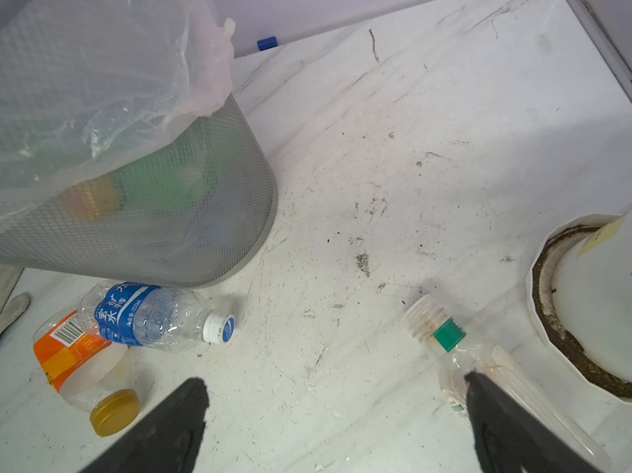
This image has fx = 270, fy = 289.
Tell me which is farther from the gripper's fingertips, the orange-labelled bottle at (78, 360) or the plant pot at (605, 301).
the orange-labelled bottle
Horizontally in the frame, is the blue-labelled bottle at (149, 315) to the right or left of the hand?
left
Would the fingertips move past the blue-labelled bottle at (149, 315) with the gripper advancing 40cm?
yes
